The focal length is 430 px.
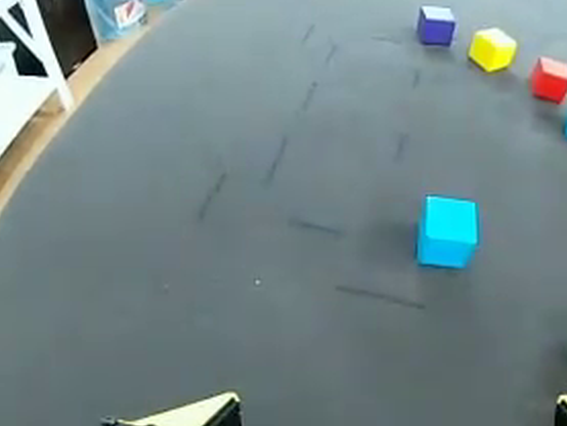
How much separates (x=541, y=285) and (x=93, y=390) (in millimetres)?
286

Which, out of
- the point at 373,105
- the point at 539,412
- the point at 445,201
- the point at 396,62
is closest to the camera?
the point at 539,412

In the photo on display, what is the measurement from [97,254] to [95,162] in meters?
0.09

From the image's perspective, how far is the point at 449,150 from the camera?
1.006 ft

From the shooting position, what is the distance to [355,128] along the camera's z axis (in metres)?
0.33

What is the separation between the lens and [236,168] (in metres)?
0.31

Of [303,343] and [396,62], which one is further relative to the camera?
[396,62]

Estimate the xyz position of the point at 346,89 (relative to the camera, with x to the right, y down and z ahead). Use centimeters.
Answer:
(5.1, -10.6, 35.5)

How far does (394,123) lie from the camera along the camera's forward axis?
32.6 cm

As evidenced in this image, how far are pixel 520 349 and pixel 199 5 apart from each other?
0.48 meters

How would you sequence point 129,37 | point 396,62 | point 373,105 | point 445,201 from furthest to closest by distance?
point 129,37, point 396,62, point 373,105, point 445,201

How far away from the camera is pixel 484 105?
1.107 feet

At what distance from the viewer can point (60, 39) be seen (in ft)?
5.19

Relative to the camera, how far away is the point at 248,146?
12.69 inches

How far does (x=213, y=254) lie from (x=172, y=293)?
0.04 meters

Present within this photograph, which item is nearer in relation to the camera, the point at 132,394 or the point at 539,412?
the point at 539,412

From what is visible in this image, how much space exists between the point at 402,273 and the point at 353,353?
0.06 m

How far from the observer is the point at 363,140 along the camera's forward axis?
0.32m

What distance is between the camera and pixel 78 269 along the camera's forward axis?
0.896ft

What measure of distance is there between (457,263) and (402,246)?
3.7cm

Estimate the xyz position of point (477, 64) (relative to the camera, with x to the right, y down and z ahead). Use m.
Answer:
(0.182, -0.150, 0.373)

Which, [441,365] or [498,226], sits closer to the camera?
[441,365]

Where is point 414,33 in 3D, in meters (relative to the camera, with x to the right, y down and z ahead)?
(0.127, -0.190, 0.408)
